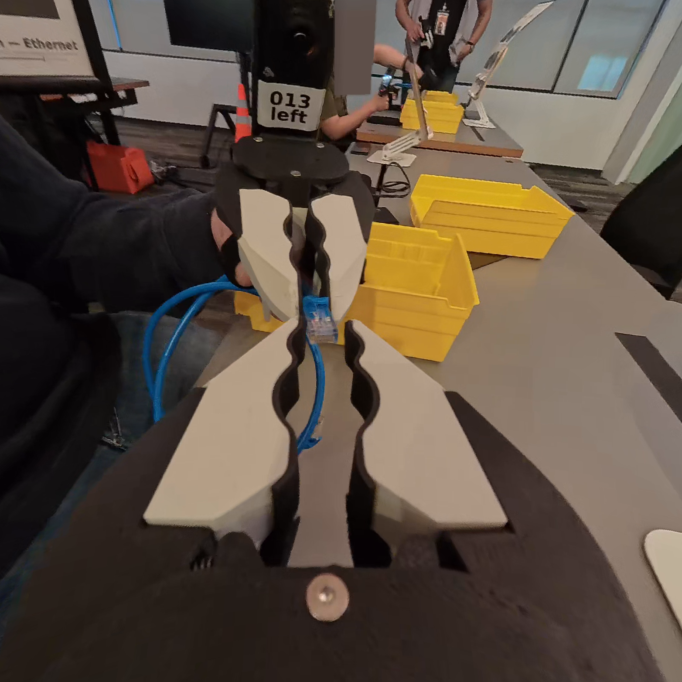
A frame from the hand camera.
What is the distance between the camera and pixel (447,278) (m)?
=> Approx. 0.555 metres.
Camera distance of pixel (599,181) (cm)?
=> Approx. 434.2 centimetres.
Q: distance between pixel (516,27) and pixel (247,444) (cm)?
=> Approx. 255.9 centimetres.
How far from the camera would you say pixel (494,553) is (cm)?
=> Approx. 5.9 centimetres.
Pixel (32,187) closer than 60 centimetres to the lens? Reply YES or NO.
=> YES.
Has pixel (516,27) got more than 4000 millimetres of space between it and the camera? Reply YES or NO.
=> NO.
